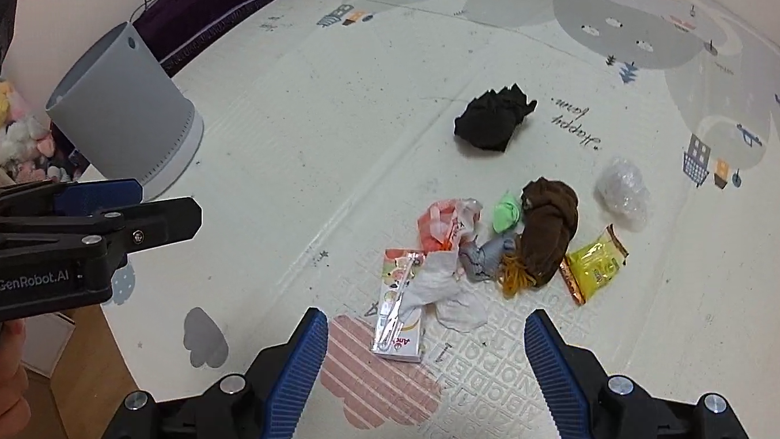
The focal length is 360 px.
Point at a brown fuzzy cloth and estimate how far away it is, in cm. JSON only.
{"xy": [549, 201], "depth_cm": 37.5}
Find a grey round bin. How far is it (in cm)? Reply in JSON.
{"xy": [127, 144], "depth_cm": 42.4}
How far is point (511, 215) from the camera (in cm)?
39.7
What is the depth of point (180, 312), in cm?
41.6
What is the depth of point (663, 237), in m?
0.398
